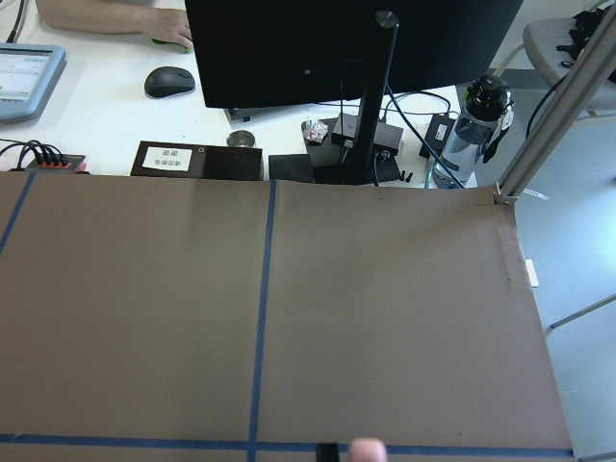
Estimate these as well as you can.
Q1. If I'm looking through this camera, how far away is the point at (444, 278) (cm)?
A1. 66.1 centimetres

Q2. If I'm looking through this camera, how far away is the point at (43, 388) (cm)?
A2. 55.8 centimetres

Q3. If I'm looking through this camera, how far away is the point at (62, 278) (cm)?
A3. 63.5 centimetres

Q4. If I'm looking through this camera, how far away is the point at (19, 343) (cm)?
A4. 58.5 centimetres

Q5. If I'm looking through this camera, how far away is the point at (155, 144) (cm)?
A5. 81.9 centimetres

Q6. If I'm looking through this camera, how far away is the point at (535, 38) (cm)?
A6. 161.4 centimetres

